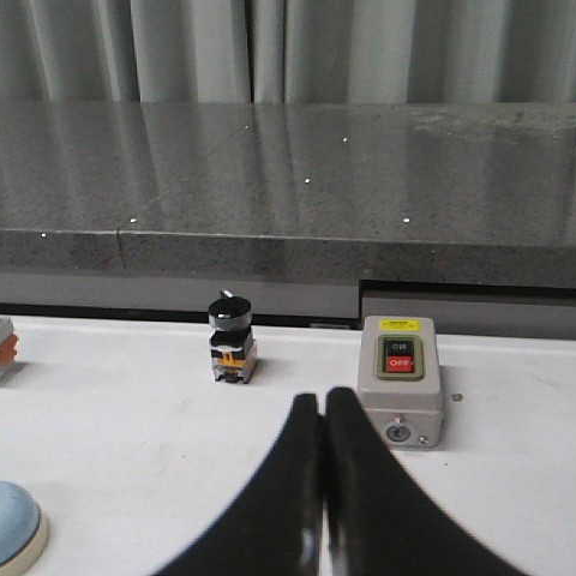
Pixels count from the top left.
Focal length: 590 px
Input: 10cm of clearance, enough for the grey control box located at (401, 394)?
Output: yes
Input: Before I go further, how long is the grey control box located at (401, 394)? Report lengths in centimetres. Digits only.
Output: 10.4
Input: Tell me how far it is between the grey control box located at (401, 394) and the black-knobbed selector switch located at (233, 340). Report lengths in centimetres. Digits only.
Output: 14.7
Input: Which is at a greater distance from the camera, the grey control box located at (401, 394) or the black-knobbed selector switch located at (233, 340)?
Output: black-knobbed selector switch
